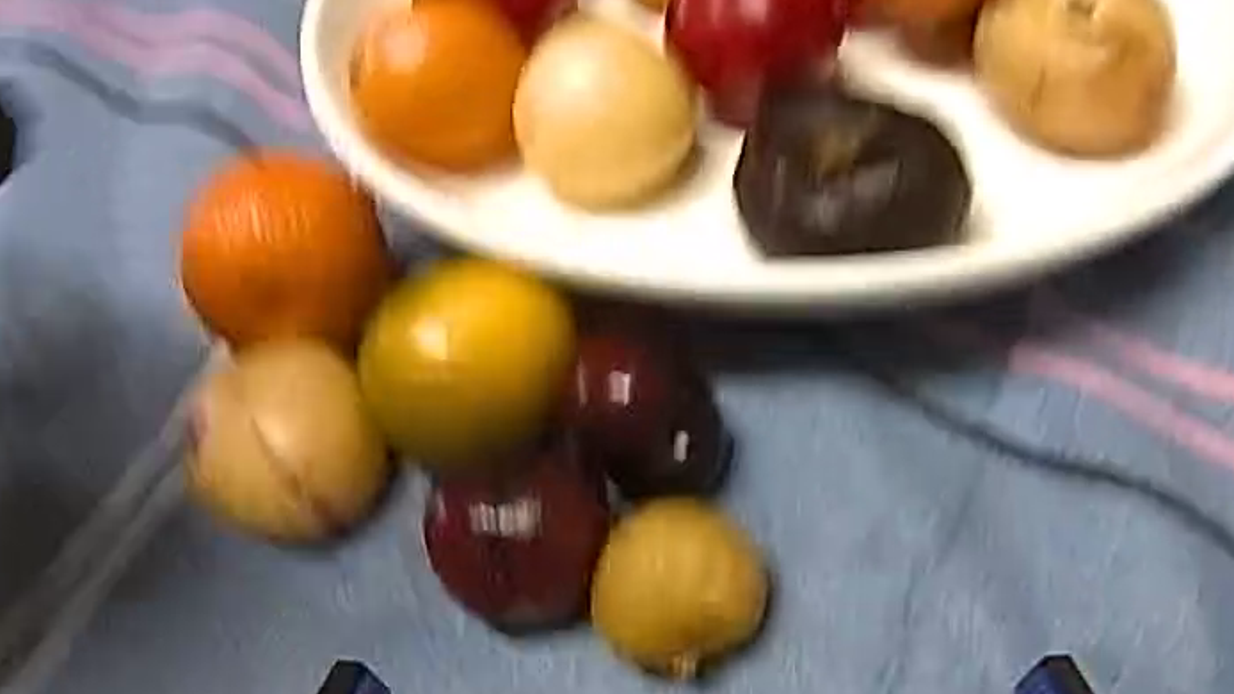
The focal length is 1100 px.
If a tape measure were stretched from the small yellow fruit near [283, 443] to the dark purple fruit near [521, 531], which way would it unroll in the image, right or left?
right
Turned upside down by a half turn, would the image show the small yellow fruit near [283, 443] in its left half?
no
